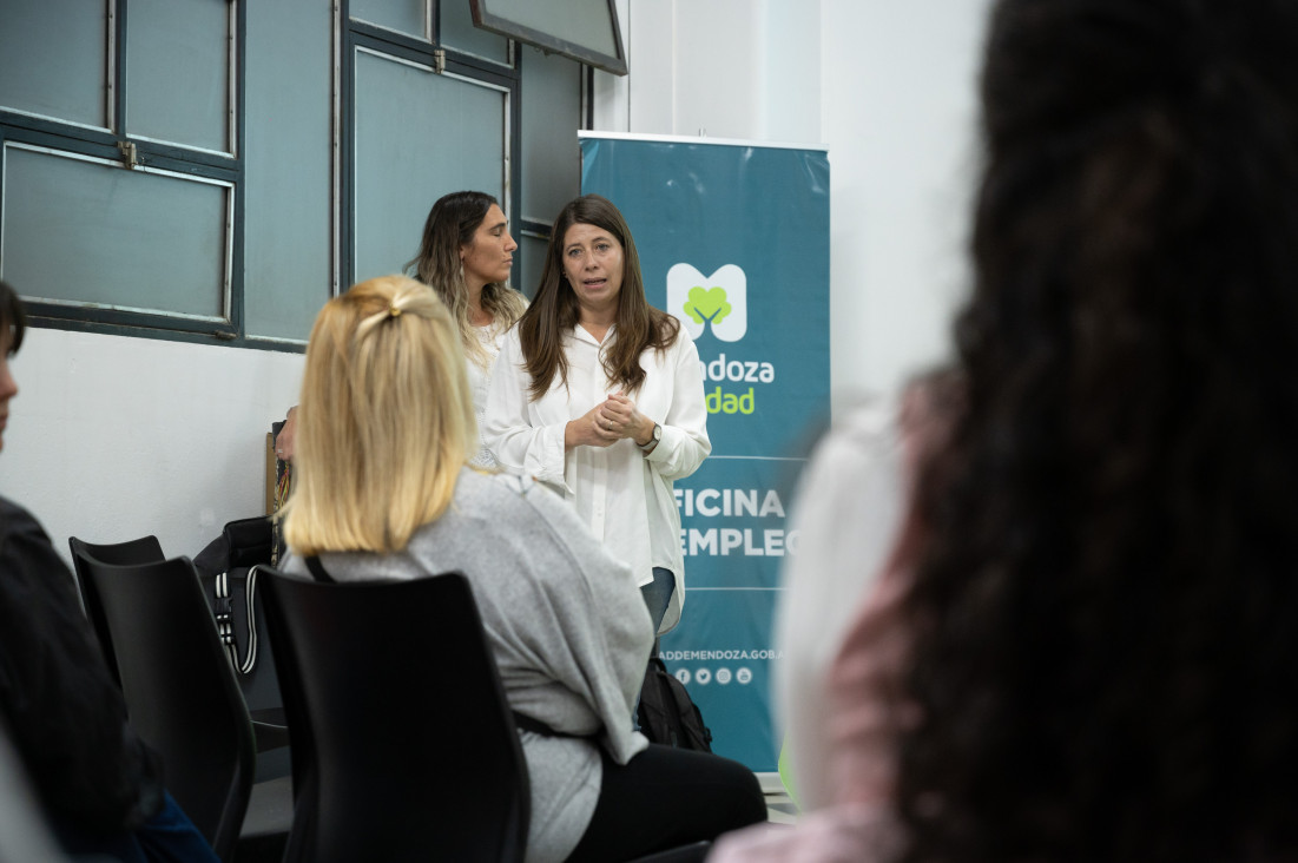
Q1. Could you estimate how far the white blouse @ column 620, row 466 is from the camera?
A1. roughly 4.2 meters

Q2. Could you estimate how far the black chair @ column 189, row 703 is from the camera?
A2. roughly 3.1 meters

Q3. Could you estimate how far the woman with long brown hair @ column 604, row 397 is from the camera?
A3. roughly 4.2 meters

